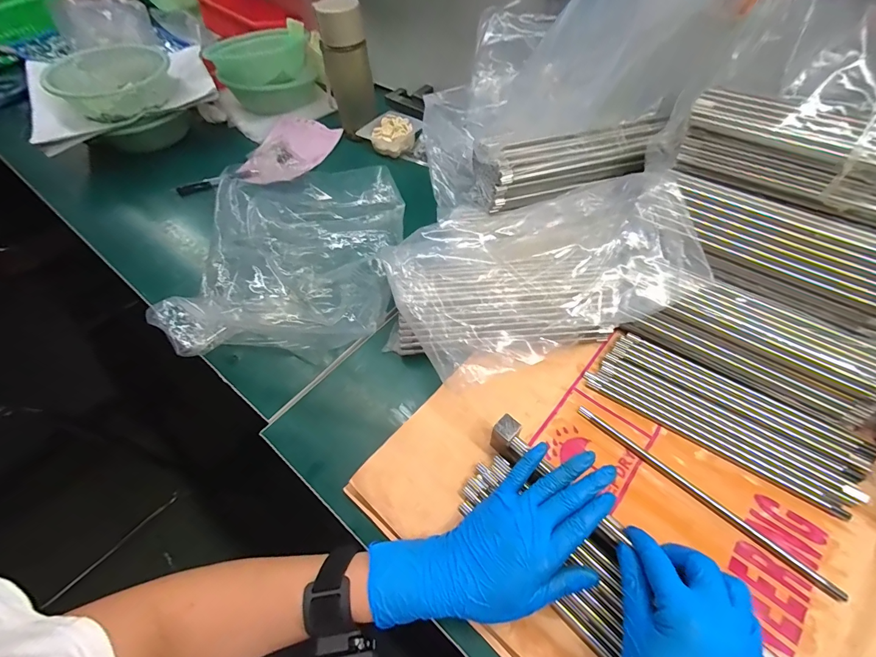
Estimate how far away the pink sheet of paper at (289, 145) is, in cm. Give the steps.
Endpoints: (237, 173), (342, 129)
Actual size: about 20.1 cm
Apparent size = sqrt((342 - 237)^2 + (173 - 129)^2) = 114 px
Focal length: about 390 px
Distance from the camera = focal length * actual size / apparent size = 390 * 20.1 / 114 = 68.8 cm
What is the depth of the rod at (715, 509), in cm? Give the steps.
Endpoints: (578, 409), (846, 601)
Actual size: about 30.0 cm
Apparent size = sqrt((846 - 578)^2 + (601 - 409)^2) = 330 px
Distance from the camera = focal length * actual size / apparent size = 390 * 30.0 / 330 = 35.5 cm
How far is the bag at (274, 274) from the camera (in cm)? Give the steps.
Endpoints: (147, 310), (387, 310)
Actual size: about 32.6 cm
Apparent size = 387 - 147 = 240 px
Distance from the camera = focal length * actual size / apparent size = 390 * 32.6 / 240 = 53.0 cm
